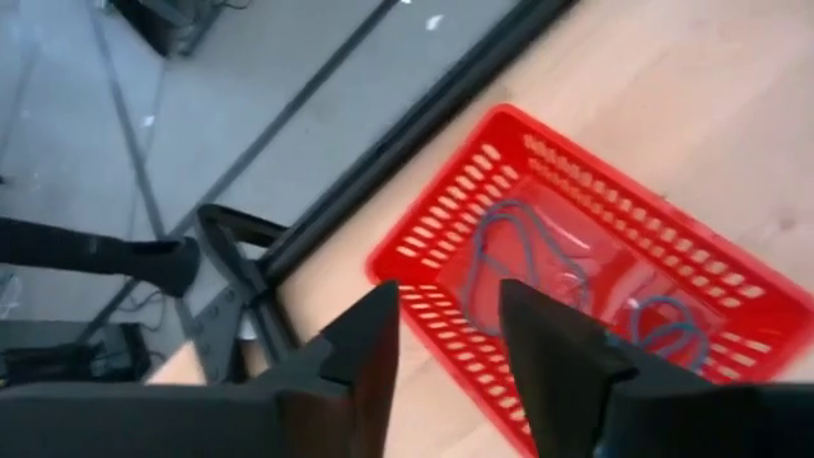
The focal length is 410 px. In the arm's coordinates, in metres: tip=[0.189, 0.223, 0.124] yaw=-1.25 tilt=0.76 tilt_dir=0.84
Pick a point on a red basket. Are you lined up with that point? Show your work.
Red basket: at (649, 253)
Spot straight below the gripper: (533, 331)
Error right in the image ≈ 0.060 m
Error up in the image ≈ 0.035 m
Image right, in the arm's axes = (cos(yaw), sin(yaw)) = (cos(-1.25), sin(-1.25)) = (0.315, -0.949)
Image up, in the arm's axes = (-sin(yaw), cos(yaw)) = (0.949, 0.315)
Move = error right * image right + error up * image up = 0.060 * (0.315, -0.949) + 0.035 * (0.949, 0.315) = (0.052, -0.046) m
New position = tip + move = (0.189, 0.223) + (0.052, -0.046) = (0.241, 0.177) m
Distance to move = sqrt(0.052^2 + (-0.046)^2) = 0.069 m
Lined up (within 0.02 m)? 0.069 >= 0.02, so no
